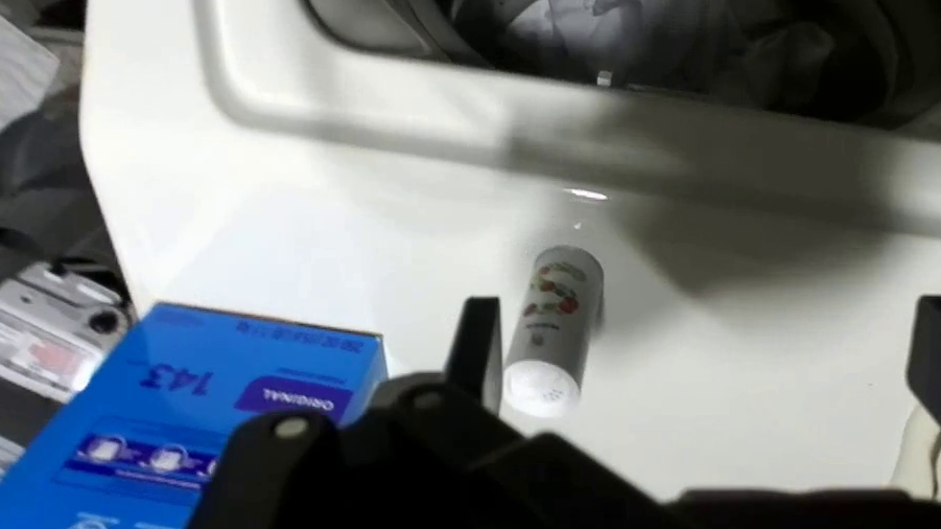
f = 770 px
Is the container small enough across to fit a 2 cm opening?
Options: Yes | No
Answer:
No
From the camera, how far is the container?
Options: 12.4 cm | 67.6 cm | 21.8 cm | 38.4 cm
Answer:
38.4 cm
